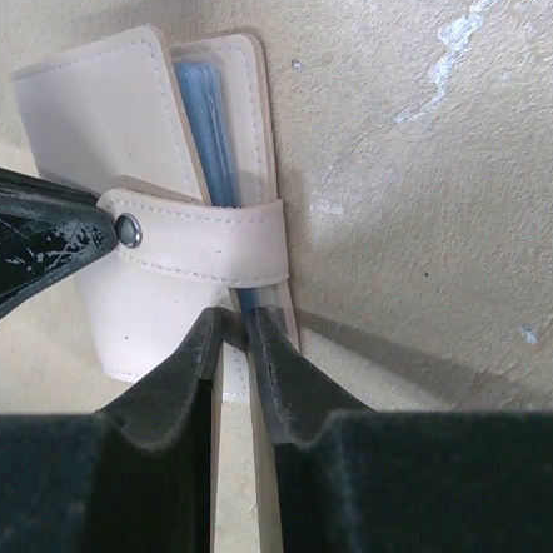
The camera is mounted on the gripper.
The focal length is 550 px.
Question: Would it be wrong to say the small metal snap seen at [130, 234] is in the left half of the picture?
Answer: no

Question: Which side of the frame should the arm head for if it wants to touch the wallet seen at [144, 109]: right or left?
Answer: left

